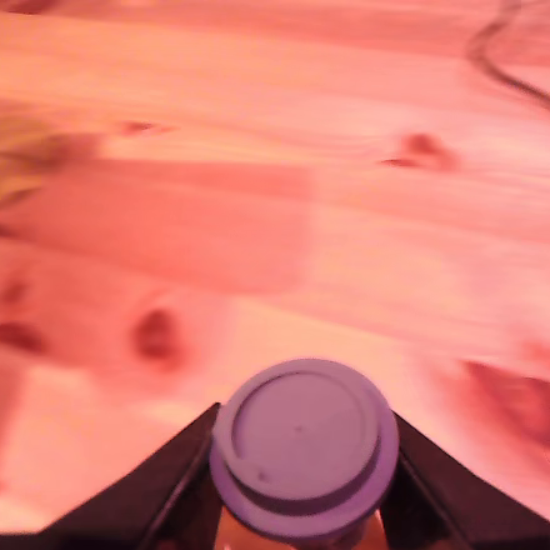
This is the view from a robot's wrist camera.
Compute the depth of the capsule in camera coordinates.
10.0 centimetres
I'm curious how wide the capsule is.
3.4 centimetres
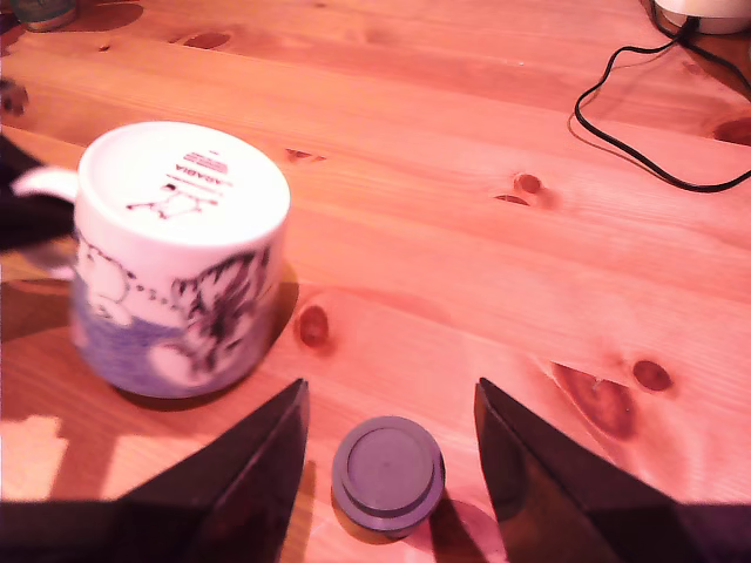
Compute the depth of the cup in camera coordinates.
17.9 centimetres
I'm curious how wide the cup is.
9.2 centimetres
